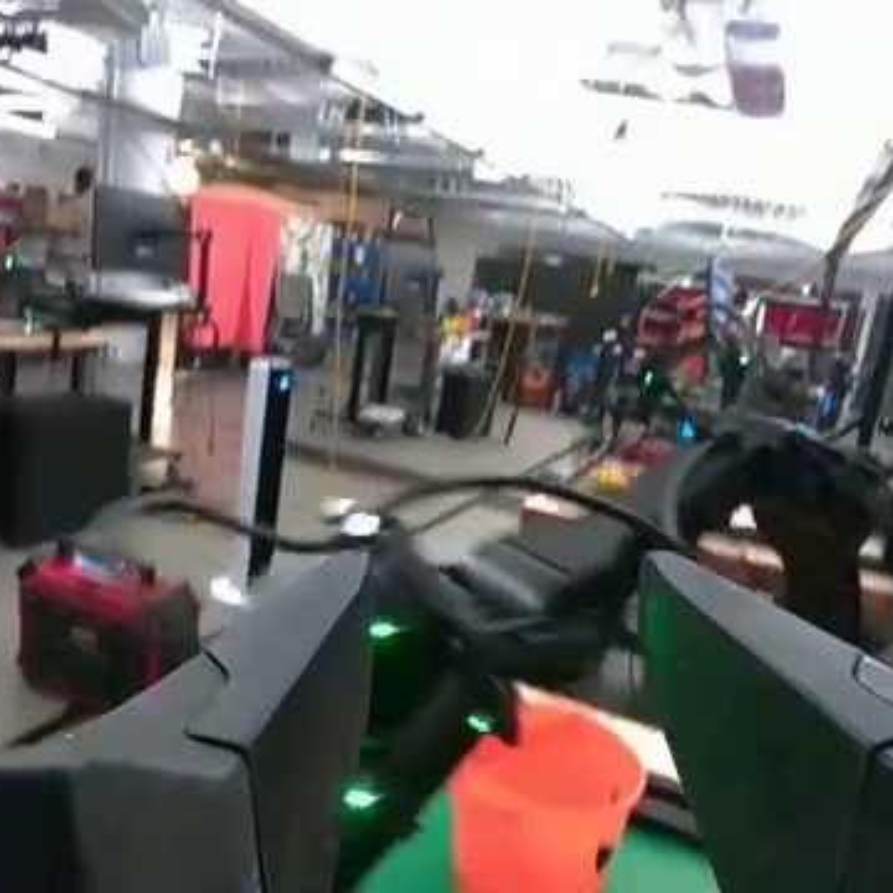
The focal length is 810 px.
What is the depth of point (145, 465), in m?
4.218
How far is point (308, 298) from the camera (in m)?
5.600
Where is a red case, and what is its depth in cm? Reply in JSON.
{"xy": [110, 618], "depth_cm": 209.5}
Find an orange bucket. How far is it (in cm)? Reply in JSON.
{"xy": [529, 819], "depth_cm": 53.8}
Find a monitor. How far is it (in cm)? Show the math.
Location: (137, 219)
Edge pixels: (94, 227), (190, 238)
Apparent size = √((190 − 94)² + (238 − 227)²) = 97 px
Physical size ≈ 46.5 cm
Distance = focal length × physical size / apparent size = 810 × 46.5 / 97 = 388.3 cm
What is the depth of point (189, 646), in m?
2.150
